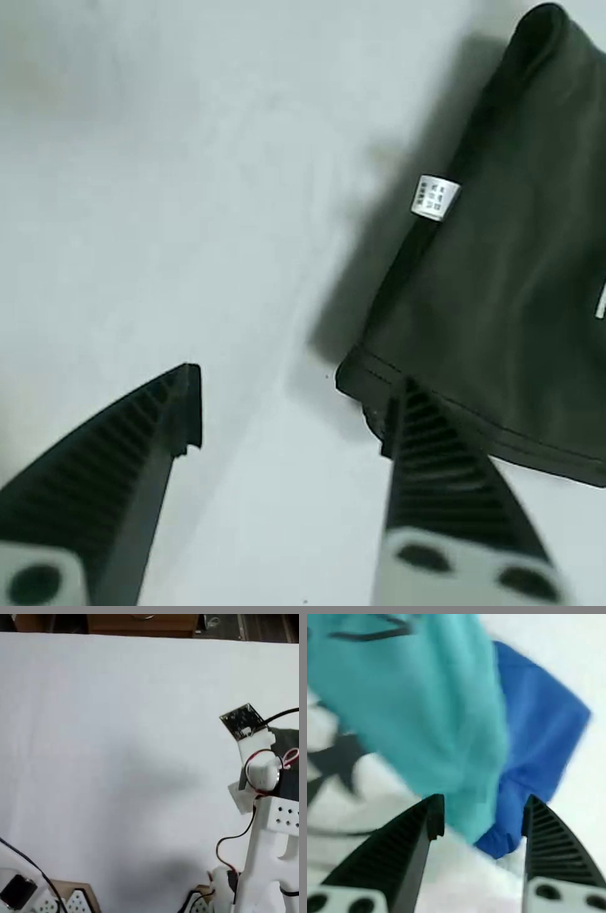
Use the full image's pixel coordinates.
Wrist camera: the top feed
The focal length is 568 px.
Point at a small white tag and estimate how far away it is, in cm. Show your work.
Location: (433, 197)
Edge pixels: (428, 217), (441, 177)
Size in the image = √((441 − 428)² + (217 − 177)²) = 42 px
Physical size ≈ 1.5 cm
Distance from the camera = focal length × physical size / size in the image = 568 × 1.5 / 42 = 20.3 cm
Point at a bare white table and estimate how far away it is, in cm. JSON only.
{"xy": [44, 189], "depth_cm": 21.8}
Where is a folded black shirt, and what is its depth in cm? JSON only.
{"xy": [522, 304], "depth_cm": 23.8}
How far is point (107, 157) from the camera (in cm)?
22.0
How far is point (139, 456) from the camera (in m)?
0.101
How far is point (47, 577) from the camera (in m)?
0.073
